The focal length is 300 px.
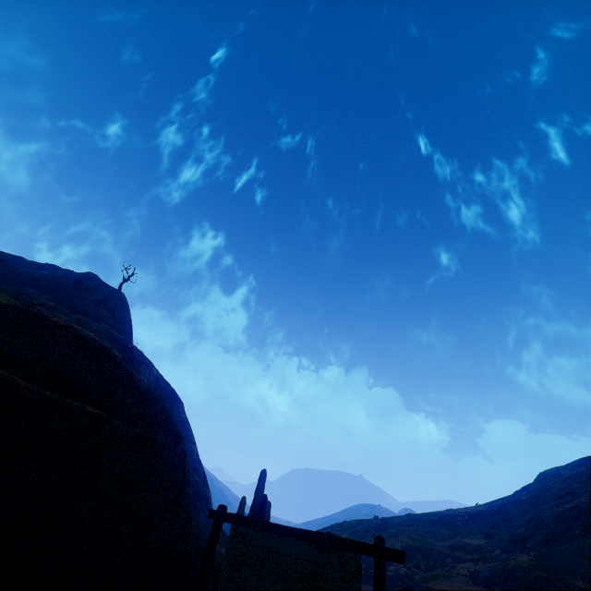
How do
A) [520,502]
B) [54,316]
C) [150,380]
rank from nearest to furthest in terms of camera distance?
[54,316]
[150,380]
[520,502]

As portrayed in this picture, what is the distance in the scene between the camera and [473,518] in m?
33.1

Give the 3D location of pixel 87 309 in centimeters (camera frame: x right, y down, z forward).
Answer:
(-1956, 134, 2775)

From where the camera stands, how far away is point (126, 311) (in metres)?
33.8

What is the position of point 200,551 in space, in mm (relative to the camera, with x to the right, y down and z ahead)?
(-3621, 9803, 11305)

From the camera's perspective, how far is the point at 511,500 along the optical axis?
109 feet

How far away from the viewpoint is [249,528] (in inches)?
204

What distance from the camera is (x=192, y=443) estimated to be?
29.7 meters

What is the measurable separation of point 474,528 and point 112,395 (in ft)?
126

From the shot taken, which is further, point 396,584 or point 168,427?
point 396,584

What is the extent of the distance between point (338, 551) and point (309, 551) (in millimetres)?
469

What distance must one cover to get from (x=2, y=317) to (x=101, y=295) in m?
24.5

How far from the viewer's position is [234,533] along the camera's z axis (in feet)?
17.1

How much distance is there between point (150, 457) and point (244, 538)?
6.02 meters

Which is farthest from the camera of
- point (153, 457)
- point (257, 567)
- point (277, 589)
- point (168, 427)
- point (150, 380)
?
point (150, 380)

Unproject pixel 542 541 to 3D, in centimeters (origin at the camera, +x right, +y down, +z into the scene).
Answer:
(1610, 1604, 1927)

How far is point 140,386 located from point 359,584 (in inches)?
441

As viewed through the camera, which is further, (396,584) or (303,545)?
(396,584)

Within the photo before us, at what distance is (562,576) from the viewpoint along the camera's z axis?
15.6 meters

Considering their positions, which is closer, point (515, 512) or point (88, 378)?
point (88, 378)

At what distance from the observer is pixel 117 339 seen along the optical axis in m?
21.6

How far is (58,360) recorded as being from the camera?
33.3ft

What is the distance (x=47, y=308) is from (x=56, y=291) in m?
13.8
